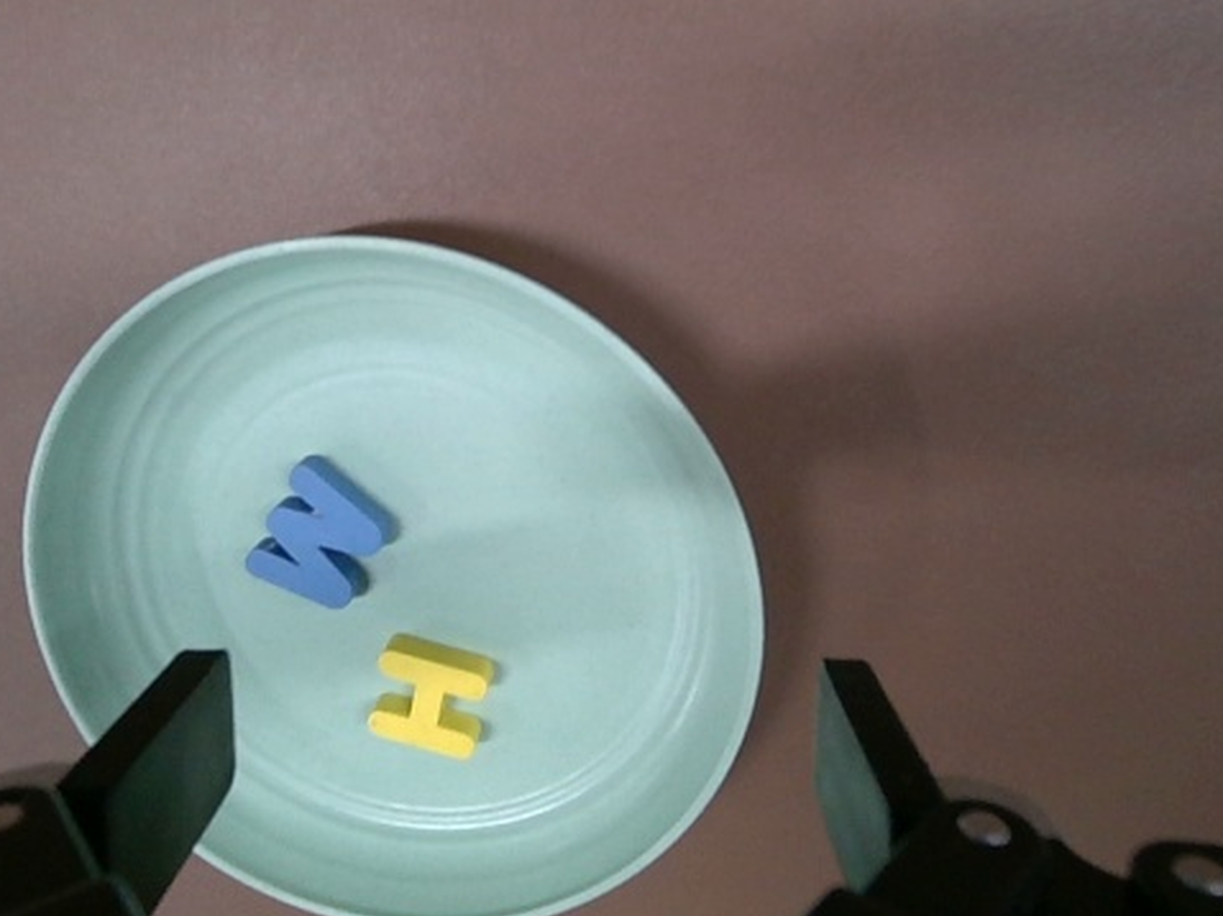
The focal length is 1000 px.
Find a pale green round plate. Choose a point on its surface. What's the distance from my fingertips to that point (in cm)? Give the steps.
Where the fingertips would meet: pixel (526, 708), depth ≈ 16.4 cm
Pale green round plate: pixel (571, 546), depth ≈ 26.9 cm
Ahead = object depth − fingertip depth = 26.9 − 16.4 = 10.5 cm
Right of the fingertips ≈ 0.6 cm
Down from the fingertips ≈ -0.4 cm
Straight-line distance = √(ahead² + right² + down²) = √(10.5² + 0.6² + (-0.4)²) = 10.5 cm
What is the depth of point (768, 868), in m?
0.292
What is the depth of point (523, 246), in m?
0.258
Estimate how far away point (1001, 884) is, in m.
0.096
